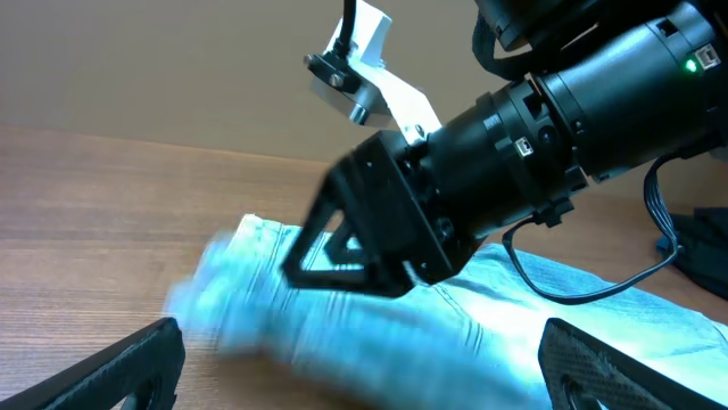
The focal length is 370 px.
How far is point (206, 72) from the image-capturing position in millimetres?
520

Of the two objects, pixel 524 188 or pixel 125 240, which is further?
pixel 125 240

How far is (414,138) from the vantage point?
17.5cm

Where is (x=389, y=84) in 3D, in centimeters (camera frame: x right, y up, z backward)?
(1.3, 6.1, -18.8)

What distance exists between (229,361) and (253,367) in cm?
1.8

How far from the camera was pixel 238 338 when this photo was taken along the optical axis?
0.938 feet

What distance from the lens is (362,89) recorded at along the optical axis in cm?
18.5

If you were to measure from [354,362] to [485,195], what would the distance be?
0.603 ft

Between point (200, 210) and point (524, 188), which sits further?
point (200, 210)

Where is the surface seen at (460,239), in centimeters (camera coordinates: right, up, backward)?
(4.3, -1.5, -16.6)

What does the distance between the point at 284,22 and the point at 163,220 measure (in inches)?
12.02

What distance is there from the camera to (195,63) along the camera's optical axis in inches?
20.14

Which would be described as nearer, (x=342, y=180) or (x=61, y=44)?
(x=342, y=180)

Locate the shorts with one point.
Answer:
[592, 308]

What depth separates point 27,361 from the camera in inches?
9.55

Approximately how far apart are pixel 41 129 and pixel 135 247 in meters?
0.329

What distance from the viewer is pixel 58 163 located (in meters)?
0.455

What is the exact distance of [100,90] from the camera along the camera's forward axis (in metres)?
0.511
